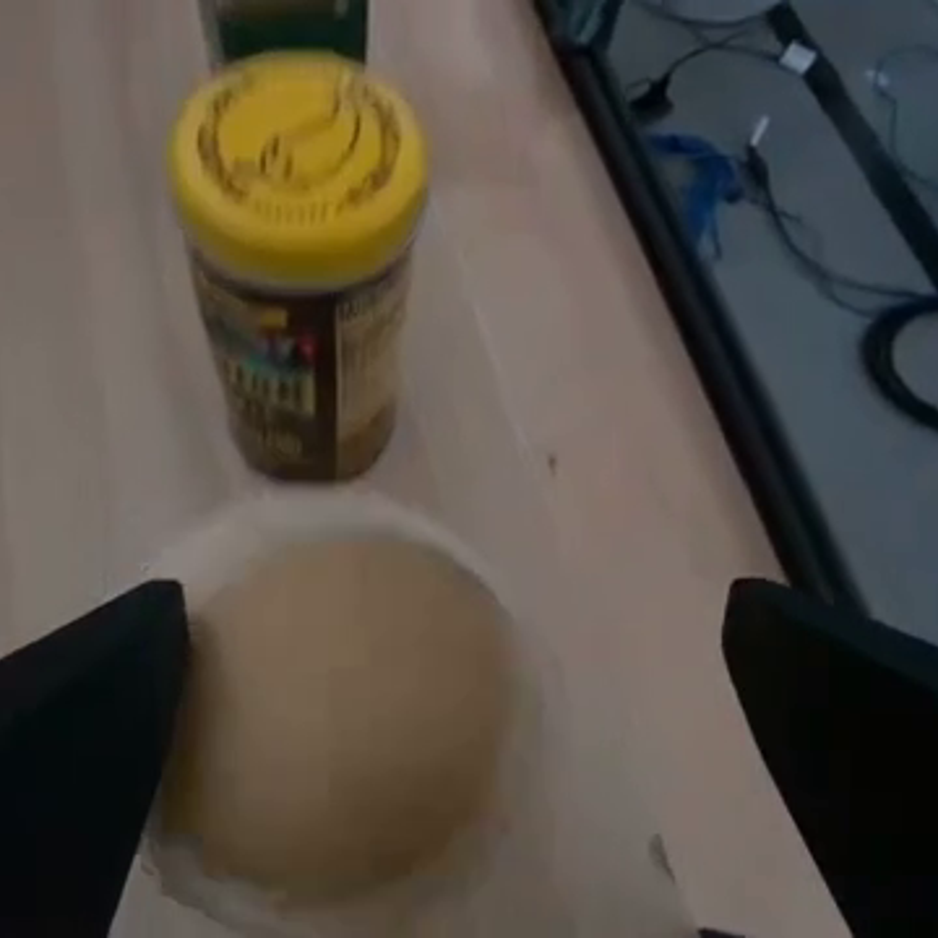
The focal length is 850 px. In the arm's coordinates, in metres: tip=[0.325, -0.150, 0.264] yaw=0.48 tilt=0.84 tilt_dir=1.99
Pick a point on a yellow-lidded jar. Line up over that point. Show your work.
Yellow-lidded jar: pixel (295, 261)
Going straight down, the gripper lands at: (454, 627)
Offset right in the picture ≈ -0.024 m
Offset up in the picture ≈ 0.070 m
Picture right, in the arm's axes = (cos(yaw), sin(yaw)) = (cos(0.48), sin(0.48)) = (0.887, 0.462)
Picture up, in the arm's axes = (-sin(yaw), cos(yaw)) = (-0.462, 0.887)
Move = offset right × picture right + offset up × picture up = -0.024 × (0.887, 0.462) + 0.070 × (-0.462, 0.887) = (-0.054, 0.051) m
Goal = tip + move = (0.325, -0.150) + (-0.054, 0.051) = (0.271, -0.099) m
Length of the move = √((-0.054)² + 0.051²) = 0.074 m
Already lined up (within 0.02 m)? 0.074 ≥ 0.02, so no
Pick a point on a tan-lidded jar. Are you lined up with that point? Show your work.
Tan-lidded jar: pixel (337, 696)
Going straight down, the gripper lands at: (454, 627)
Offset right in the picture ≈ -0.015 m
Offset up in the picture ≈ -0.010 m
Picture right, in the arm's axes = (cos(yaw), sin(yaw)) = (cos(0.48), sin(0.48)) = (0.887, 0.462)
Picture up, in the arm's axes = (-sin(yaw), cos(yaw)) = (-0.462, 0.887)
Move = offset right × picture right + offset up × picture up = -0.015 × (0.887, 0.462) + (-0.010) × (-0.462, 0.887) = (-0.009, -0.016) m
Goal = tip + move = (0.325, -0.150) + (-0.009, -0.016) = (0.316, -0.166) m
Length of the move = √((-0.009)² + (-0.016)²) = 0.018 m
Lined up (within 0.02 m)? 0.018 < 0.02, so yes
